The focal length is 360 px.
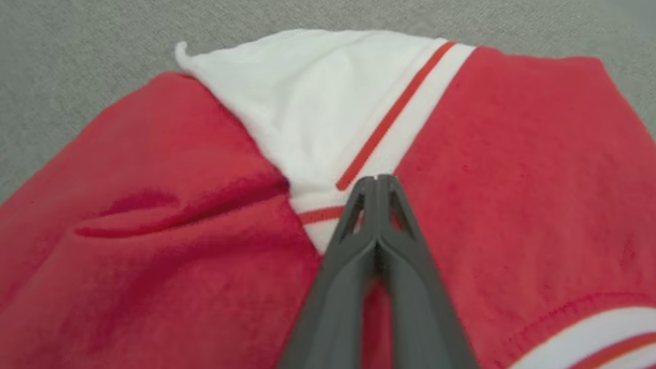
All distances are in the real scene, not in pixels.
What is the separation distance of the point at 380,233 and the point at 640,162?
0.296 feet

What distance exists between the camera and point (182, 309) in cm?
9.1

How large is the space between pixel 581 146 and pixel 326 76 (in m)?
0.082

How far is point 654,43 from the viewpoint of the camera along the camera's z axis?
0.731ft

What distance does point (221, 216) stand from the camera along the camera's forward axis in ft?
0.319

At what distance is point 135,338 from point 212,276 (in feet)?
0.069

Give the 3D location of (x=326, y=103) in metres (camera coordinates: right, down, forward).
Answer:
(-0.001, -0.026, 0.115)

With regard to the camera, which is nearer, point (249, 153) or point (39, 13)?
point (249, 153)

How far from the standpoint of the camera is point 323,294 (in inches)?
2.67

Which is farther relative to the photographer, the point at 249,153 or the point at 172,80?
the point at 172,80

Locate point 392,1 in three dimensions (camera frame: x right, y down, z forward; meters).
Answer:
(0.040, -0.113, 0.215)

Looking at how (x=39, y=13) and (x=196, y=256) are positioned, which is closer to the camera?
(x=196, y=256)

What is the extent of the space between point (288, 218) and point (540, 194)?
0.069 metres

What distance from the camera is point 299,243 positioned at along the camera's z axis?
99 mm

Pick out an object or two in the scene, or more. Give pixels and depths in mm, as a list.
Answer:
- garment (150, 261): 89 mm

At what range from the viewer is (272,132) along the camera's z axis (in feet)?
0.361

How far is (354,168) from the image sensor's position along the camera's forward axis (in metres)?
0.103

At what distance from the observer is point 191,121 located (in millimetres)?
118
